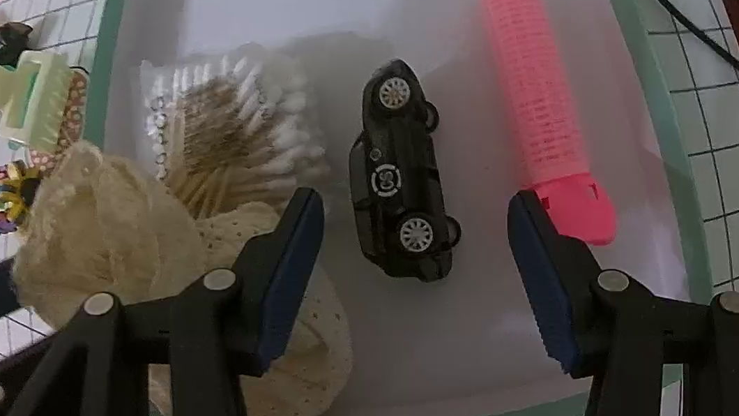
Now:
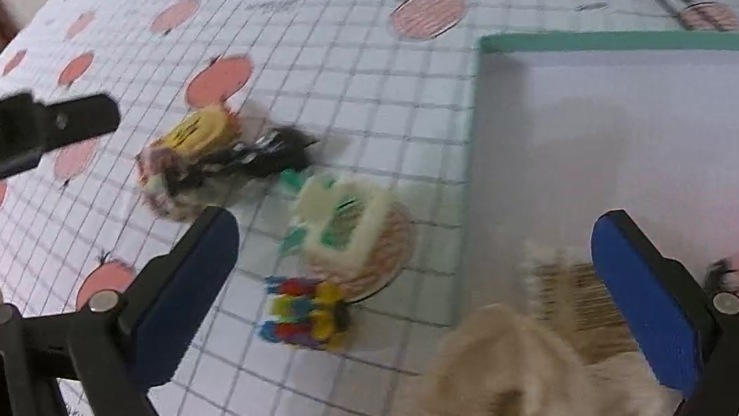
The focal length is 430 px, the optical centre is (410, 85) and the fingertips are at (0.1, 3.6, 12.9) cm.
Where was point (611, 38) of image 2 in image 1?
out of view
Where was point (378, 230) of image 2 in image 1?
[46, 99]
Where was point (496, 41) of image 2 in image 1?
out of view
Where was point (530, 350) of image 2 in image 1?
[113, 189]
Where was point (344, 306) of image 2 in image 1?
[34, 182]
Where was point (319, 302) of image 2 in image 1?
[4, 184]
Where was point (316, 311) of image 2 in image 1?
[1, 193]
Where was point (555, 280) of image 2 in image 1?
[165, 110]
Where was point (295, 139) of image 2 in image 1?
[13, 34]
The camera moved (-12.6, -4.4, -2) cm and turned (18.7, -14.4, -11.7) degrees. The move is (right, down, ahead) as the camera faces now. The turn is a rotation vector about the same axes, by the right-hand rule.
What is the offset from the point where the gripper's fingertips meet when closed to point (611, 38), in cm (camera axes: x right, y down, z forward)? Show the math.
Match in image 1: out of view, so can't triangulate
Depth: about 27.3 cm
Right of the camera: about 13.9 cm
Down from the camera: about -3.2 cm
From the fingertips = (right, down, depth) - fingertips = (13.9, -3.2, 27.3) - (0.1, 3.6, 12.9) = (13.8, -6.8, 14.4) cm
Would closing now pinch that exact spot? no
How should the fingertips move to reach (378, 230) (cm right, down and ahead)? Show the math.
Match in image 1: (46, 99)
Lens distortion: too large to triangulate
Depth: about 21.4 cm
Right of the camera: about -1.7 cm
Down from the camera: about 7.5 cm
From the fingertips = (right, down, depth) - fingertips = (-1.7, 7.5, 21.4) - (0.1, 3.6, 12.9) = (-1.8, 3.9, 8.5) cm
Would closing now pinch that exact spot? no
